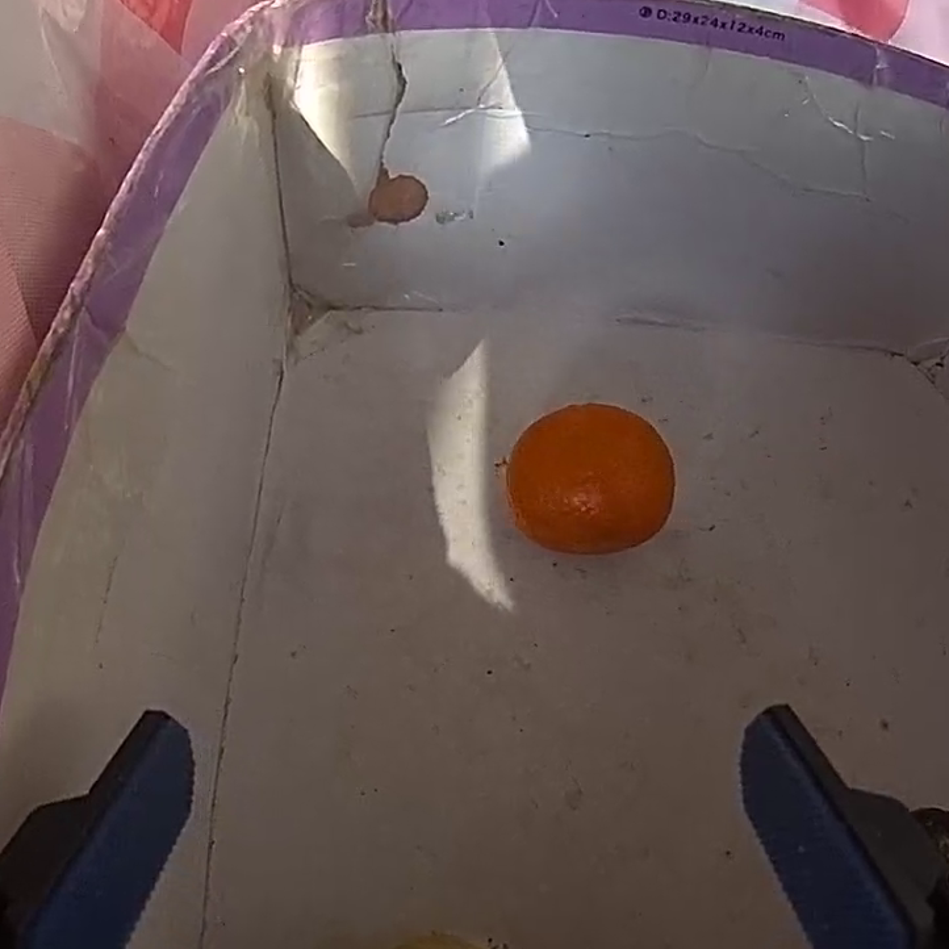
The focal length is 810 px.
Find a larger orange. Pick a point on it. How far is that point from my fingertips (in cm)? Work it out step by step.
Where the fingertips would meet: pixel (467, 723), depth: about 13.1 cm
Larger orange: pixel (593, 479), depth: about 20.9 cm
Ahead = object depth - fingertip depth = 20.9 - 13.1 = 7.8 cm
Right of the fingertips: about 3.2 cm
Down from the fingertips: about -4.3 cm
Straight-line distance = sqrt(ahead^2 + right^2 + down^2) = sqrt(7.8^2 + 3.2^2 + (-4.3)^2) = 9.5 cm
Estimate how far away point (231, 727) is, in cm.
20.6
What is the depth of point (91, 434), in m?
0.131
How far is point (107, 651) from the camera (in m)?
0.142
